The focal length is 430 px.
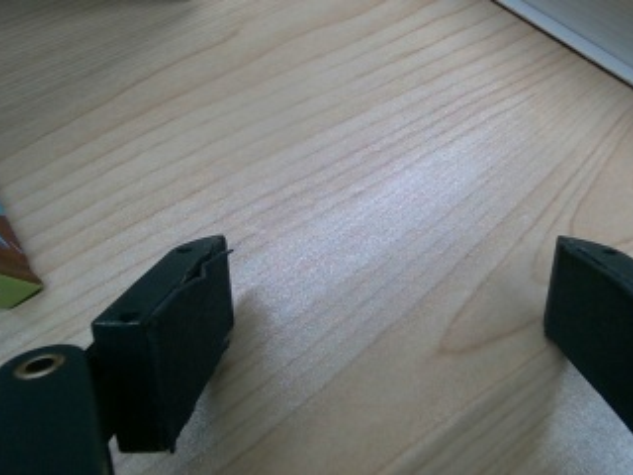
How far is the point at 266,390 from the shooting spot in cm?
9.5

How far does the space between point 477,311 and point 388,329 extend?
0.022m

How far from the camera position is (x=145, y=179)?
0.126 meters

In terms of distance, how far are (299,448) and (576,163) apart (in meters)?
0.108

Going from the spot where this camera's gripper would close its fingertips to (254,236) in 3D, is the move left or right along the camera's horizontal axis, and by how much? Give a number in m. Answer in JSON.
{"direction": "left", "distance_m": 0.035}

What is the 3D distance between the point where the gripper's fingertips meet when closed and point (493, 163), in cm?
4.5

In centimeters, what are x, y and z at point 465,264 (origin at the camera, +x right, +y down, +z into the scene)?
(3.8, 0.7, 10.7)

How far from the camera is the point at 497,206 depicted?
115 millimetres

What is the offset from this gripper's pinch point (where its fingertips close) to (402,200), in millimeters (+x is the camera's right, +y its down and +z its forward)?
(5, -17, 6)

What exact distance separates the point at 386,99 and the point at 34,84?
0.381ft

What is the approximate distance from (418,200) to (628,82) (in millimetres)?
89

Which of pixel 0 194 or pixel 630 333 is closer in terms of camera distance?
pixel 630 333

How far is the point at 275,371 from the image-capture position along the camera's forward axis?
9.7 centimetres

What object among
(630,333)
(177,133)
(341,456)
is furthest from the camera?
(177,133)

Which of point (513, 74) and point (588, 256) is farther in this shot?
point (513, 74)

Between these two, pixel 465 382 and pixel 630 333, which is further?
pixel 465 382

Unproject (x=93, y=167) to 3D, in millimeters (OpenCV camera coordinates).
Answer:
(-64, -20, 129)

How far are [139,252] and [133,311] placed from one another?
0.179ft

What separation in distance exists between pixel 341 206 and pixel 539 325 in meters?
0.058

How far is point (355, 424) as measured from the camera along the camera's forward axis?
0.298 feet

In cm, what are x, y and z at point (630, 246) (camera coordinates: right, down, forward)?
(8.3, 0.2, 10.7)

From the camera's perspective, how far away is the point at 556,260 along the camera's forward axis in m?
0.084

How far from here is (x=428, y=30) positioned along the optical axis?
152 mm

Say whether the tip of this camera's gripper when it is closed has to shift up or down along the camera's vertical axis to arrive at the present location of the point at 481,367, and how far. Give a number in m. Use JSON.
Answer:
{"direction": "down", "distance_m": 0.022}

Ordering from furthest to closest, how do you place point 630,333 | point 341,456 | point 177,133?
1. point 177,133
2. point 341,456
3. point 630,333

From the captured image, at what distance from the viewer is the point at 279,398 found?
3.71 inches

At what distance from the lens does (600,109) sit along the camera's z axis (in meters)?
0.130
